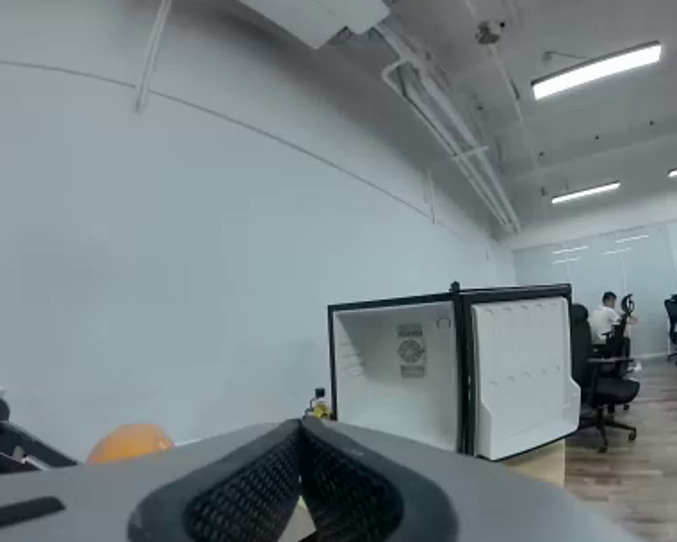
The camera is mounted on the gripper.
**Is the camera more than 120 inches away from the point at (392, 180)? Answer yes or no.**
no

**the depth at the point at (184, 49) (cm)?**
Close to 86.9 centimeters.

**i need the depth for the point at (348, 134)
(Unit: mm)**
Approximately 1650 millimeters.

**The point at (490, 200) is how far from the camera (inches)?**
Maybe 129.3 inches.

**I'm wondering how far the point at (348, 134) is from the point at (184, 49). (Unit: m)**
The distance is about 1.064 meters.

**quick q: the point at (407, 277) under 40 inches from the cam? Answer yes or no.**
no

